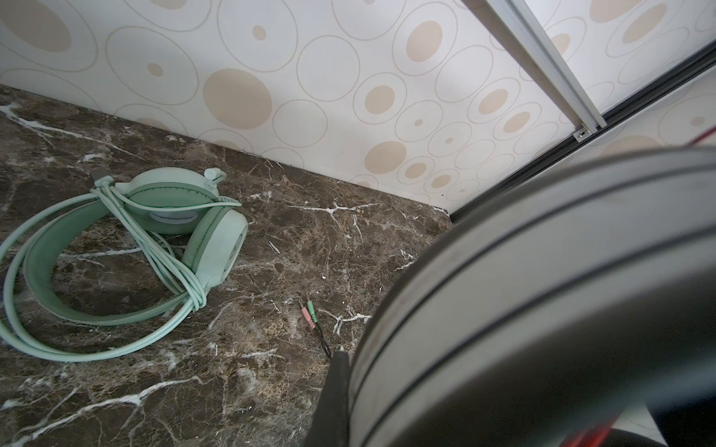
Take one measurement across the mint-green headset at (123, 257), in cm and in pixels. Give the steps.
Actual size ~ 17.4 cm
Edge pixels: (123, 183), (123, 354)
Apparent size = 354 - 183 = 171 px
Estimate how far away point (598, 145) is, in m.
0.648
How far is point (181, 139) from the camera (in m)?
0.432
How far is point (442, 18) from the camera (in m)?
0.374
